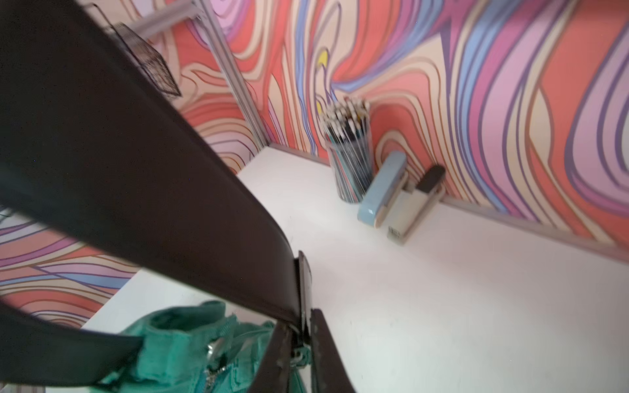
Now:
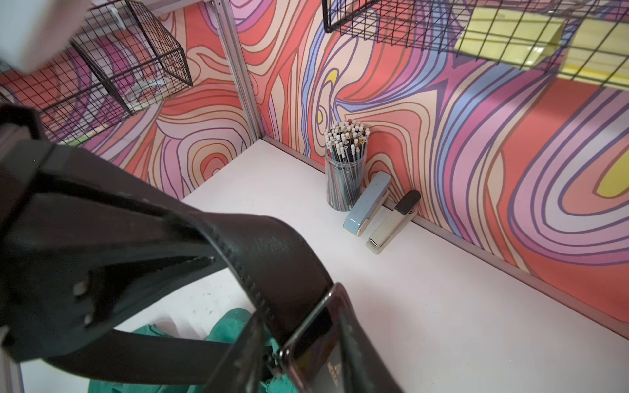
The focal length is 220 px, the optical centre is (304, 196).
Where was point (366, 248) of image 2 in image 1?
[387, 240]
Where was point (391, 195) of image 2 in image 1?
[411, 177]
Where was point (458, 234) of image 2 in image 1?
[502, 209]
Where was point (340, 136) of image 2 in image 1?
[335, 113]
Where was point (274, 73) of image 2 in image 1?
[267, 74]
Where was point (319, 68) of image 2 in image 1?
[308, 53]
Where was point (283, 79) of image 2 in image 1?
[277, 77]
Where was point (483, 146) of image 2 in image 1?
[513, 87]
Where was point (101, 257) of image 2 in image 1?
moved
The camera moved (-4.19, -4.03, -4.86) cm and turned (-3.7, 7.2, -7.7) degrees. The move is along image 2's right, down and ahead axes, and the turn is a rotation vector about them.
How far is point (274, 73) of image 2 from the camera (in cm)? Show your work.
Match in image 1: (267, 74)
Lens distortion: small, but non-square pixels can throw off triangulation
Depth by eye ≈ 57.5 cm
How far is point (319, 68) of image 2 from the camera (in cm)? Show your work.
Match in image 1: (308, 53)
Lens distortion: small, but non-square pixels can throw off triangulation
Depth by eye ≈ 48.0 cm
